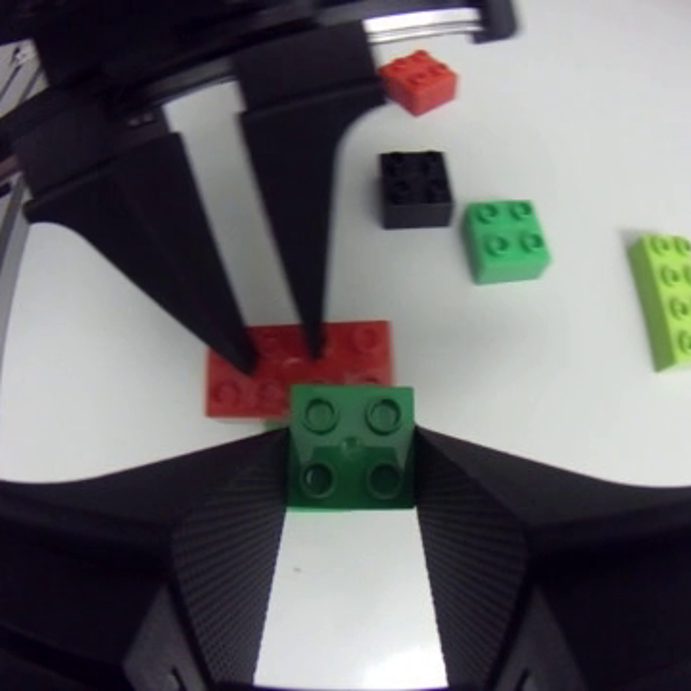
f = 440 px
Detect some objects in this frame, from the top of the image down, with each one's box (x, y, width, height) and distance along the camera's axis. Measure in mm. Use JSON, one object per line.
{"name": "red toy brick", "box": [380, 50, 77, 65], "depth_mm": 205}
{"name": "black toy brick", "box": [380, 152, 75, 76], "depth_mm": 184}
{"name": "bright green toy brick", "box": [463, 200, 88, 84], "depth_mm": 171}
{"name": "red toy brick", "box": [205, 321, 187, 97], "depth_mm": 137}
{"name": "bright green toy brick", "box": [288, 384, 127, 127], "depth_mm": 101}

